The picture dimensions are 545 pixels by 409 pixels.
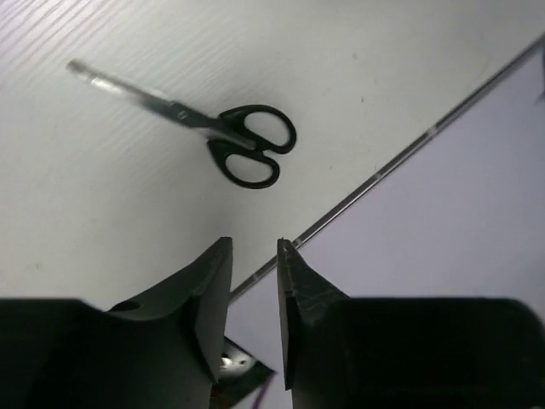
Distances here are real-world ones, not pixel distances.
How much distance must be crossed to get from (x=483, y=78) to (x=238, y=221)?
25.4 centimetres

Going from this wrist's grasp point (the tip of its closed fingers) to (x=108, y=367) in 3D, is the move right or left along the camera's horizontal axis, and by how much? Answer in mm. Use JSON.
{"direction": "left", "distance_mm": 16}

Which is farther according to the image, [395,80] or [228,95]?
[395,80]

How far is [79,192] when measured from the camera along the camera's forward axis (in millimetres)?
231

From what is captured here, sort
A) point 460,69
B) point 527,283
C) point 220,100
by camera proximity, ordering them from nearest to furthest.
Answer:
point 220,100 → point 460,69 → point 527,283

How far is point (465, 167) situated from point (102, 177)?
1.084ft

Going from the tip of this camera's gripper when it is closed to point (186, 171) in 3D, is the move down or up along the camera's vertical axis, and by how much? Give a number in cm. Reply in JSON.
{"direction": "up", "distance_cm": 4.4}

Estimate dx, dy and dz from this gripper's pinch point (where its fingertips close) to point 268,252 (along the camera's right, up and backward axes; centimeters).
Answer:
(0.8, -2.4, -15.5)

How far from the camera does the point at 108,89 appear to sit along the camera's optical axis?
0.210 metres

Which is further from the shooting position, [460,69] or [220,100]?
[460,69]

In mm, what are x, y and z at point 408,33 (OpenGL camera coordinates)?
(110, 135, -257)

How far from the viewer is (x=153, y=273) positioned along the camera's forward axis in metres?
0.277

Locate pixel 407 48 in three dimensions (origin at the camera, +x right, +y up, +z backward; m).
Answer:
(0.112, 0.126, -0.262)

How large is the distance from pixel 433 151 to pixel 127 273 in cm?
29.3

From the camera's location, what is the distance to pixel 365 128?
11.07 inches

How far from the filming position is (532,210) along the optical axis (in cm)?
39.9

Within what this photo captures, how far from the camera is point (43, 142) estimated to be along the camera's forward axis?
8.31 inches

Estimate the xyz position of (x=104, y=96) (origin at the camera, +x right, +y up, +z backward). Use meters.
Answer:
(-0.103, 0.071, -0.211)

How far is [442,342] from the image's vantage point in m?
0.032

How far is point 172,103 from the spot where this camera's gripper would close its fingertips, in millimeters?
128

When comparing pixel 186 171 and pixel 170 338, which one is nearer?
pixel 170 338

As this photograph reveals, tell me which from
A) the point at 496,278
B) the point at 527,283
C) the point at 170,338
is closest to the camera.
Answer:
the point at 170,338

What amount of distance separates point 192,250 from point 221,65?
0.480 ft

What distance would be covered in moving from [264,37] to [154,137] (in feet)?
0.334

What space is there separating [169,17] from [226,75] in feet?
0.159

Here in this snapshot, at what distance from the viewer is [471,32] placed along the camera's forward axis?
0.899 ft

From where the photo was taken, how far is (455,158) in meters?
0.324
